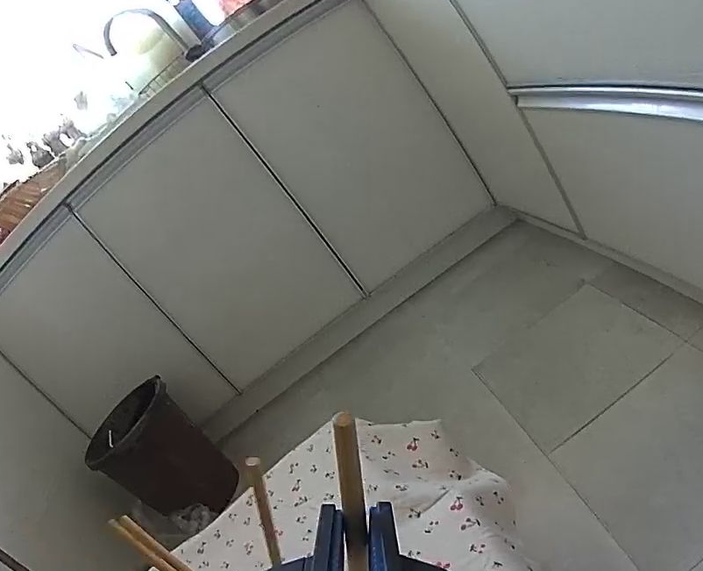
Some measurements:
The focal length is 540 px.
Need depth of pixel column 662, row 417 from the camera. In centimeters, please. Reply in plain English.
The range from the camera to pixel column 662, row 417 is 66.1 cm.
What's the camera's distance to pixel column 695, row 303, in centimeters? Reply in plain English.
In camera coordinates, pixel column 695, row 303 has a depth of 78.8 cm.
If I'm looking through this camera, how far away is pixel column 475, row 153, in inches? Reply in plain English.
The range from the camera to pixel column 475, row 153 is 48.4 in.
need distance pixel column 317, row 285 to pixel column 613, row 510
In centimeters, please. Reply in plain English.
Taking depth into account, pixel column 317, row 285 and pixel column 613, row 510 are 87.4 cm apart.
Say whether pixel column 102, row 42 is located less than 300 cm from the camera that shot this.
yes
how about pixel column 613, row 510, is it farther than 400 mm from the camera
yes
